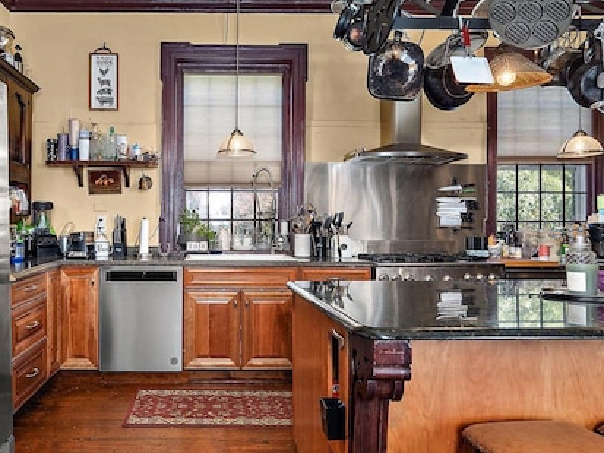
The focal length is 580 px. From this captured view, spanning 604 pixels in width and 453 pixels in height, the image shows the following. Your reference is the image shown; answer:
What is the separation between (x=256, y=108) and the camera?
15.4 ft

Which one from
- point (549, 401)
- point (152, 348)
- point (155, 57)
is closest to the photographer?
point (549, 401)

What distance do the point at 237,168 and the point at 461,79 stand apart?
265 cm

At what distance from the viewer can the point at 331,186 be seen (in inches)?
185

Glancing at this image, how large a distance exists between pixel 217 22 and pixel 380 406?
3.83 metres

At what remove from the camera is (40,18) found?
14.5 ft

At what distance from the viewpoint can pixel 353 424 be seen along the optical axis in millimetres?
1581

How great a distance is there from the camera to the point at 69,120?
14.4 ft

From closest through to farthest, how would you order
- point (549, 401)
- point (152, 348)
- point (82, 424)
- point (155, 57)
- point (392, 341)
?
point (392, 341) < point (549, 401) < point (82, 424) < point (152, 348) < point (155, 57)

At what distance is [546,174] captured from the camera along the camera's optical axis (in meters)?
5.07

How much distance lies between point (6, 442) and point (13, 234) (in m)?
1.61

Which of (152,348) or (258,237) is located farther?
(258,237)

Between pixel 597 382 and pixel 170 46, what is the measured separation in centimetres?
384

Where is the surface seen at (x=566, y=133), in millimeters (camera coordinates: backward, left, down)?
(-5008, -2198, -774)

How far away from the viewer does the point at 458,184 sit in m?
4.81

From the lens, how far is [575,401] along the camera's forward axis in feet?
5.85

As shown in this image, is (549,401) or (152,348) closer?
(549,401)

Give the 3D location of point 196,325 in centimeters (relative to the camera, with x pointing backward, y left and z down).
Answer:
(-390, 72, 67)

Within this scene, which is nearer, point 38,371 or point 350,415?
point 350,415

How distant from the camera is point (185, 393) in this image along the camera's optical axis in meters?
3.75

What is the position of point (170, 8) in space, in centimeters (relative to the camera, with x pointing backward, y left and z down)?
(-451, 104, -172)

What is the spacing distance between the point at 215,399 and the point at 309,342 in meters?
1.60

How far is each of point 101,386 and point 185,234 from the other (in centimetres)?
130
